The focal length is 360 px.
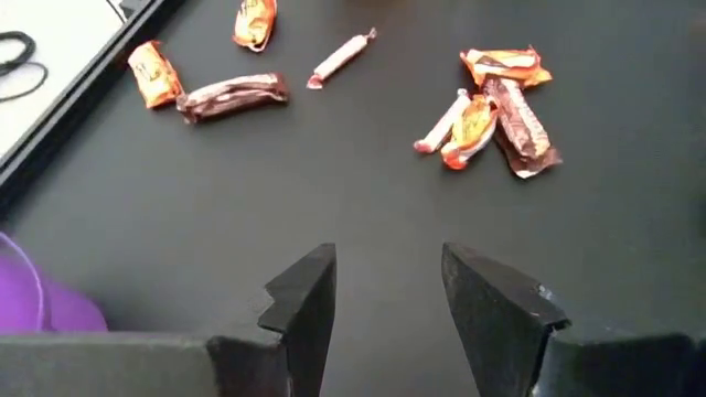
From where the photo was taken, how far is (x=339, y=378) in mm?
235

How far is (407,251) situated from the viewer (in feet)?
0.890

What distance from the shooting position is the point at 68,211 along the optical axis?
0.295 meters

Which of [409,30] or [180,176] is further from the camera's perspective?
[409,30]

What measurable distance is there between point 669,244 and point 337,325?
10.11 inches

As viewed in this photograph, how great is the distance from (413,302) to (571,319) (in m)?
0.201

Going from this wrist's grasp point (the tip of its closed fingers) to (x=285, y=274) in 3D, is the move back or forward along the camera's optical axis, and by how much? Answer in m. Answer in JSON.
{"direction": "back", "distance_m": 0.028}

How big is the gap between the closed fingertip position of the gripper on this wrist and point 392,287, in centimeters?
15.8

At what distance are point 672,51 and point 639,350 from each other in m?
0.451

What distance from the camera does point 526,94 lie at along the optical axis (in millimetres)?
333

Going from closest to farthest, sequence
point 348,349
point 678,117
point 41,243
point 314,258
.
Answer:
point 314,258 → point 348,349 → point 41,243 → point 678,117

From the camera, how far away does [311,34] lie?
1.235 feet

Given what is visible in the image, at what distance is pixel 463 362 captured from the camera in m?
0.237

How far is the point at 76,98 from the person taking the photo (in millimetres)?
324

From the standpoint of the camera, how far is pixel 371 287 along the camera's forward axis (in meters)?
0.261

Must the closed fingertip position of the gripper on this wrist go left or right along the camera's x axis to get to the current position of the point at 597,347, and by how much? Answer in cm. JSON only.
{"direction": "right", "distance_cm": 2.2}

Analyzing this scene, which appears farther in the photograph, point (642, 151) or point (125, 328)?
point (642, 151)

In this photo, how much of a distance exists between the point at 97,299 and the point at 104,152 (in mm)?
134

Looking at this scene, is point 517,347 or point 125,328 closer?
point 517,347

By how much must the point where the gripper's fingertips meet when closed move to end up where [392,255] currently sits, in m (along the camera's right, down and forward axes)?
(0.017, 0.021, 0.161)

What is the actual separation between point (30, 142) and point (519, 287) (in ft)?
1.307

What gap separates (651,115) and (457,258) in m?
0.344

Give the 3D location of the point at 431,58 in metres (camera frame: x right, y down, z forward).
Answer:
(0.076, -0.143, 0.356)

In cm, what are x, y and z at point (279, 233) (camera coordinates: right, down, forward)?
(-6.0, 2.5, 28.1)

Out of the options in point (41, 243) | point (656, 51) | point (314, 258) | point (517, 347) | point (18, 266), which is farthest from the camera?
point (656, 51)

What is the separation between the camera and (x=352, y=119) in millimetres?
326

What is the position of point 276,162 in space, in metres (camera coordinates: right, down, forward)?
(-0.069, -0.034, 0.309)
